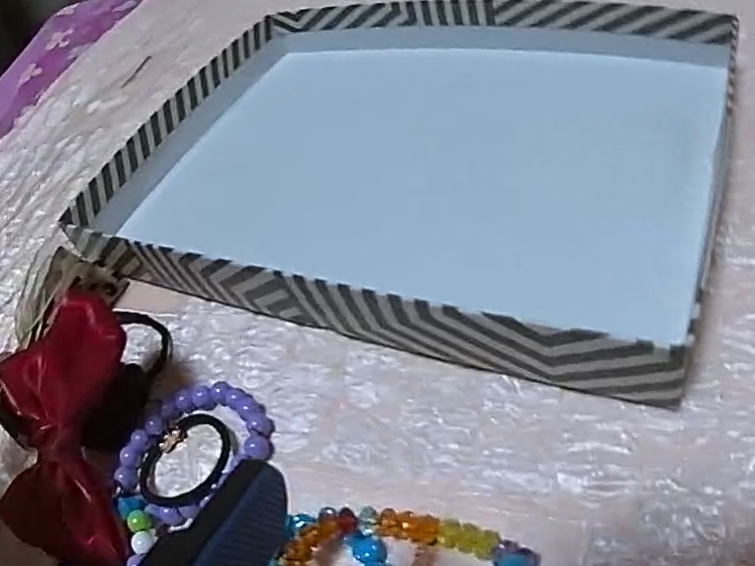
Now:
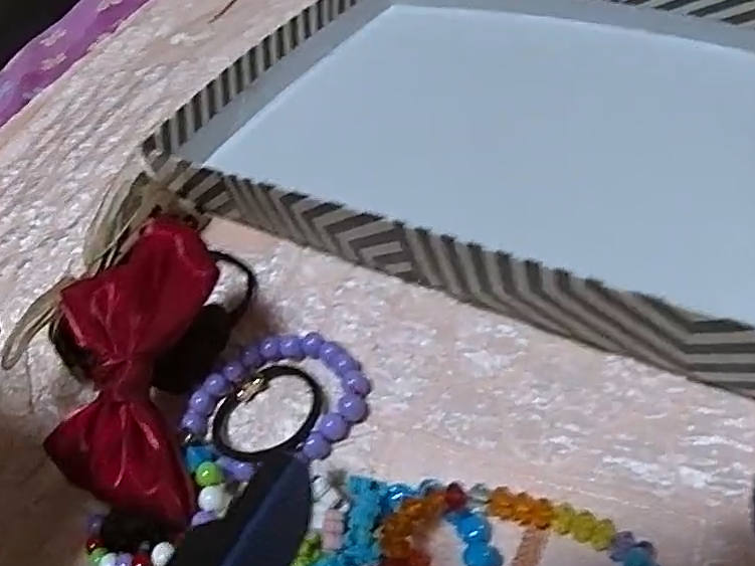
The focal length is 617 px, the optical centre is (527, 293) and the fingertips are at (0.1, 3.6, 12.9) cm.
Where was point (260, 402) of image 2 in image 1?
[180, 450]
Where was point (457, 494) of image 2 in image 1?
[349, 518]
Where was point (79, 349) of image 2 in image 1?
[18, 418]
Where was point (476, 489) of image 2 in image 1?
[364, 512]
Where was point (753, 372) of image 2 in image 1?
[615, 376]
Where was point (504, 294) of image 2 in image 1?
[380, 328]
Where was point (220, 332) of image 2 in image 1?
[141, 389]
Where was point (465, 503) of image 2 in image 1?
[357, 526]
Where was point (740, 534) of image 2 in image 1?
[623, 535]
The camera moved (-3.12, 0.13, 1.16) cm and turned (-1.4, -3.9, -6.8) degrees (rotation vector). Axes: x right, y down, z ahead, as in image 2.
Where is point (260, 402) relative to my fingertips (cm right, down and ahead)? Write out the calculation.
In image 1: (180, 450)
Lens distortion: too large to triangulate
Depth by eye ≈ 21.2 cm
Right of the camera ≈ -9.9 cm
Down from the camera ≈ 4.1 cm
From the fingertips = (right, down, depth) - fingertips = (-9.9, 4.1, 21.2) - (0.1, 3.6, 12.9) = (-10.0, 0.5, 8.3) cm
Between the fingers? no
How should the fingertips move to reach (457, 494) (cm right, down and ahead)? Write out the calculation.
In image 1: (349, 518)
Lens distortion: too large to triangulate
Depth by eye ≈ 17.3 cm
Right of the camera ≈ -2.0 cm
Down from the camera ≈ 5.9 cm
From the fingertips = (right, down, depth) - fingertips = (-2.0, 5.9, 17.3) - (0.1, 3.6, 12.9) = (-2.1, 2.3, 4.4) cm
Between the fingers? no
